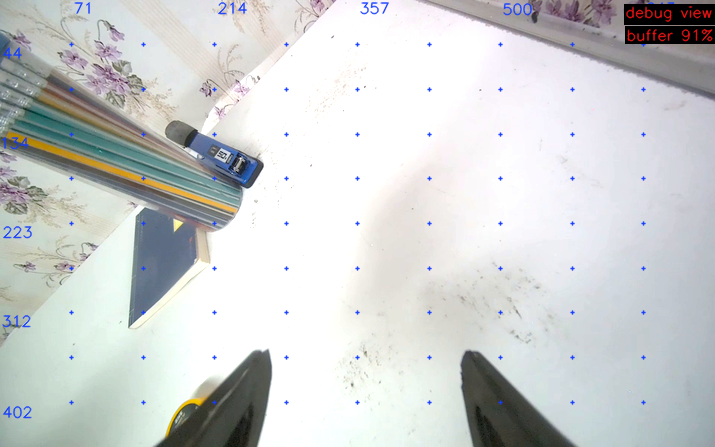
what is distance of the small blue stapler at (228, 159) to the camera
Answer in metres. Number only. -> 0.302
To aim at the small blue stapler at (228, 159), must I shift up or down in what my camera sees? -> up
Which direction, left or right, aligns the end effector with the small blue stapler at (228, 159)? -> left
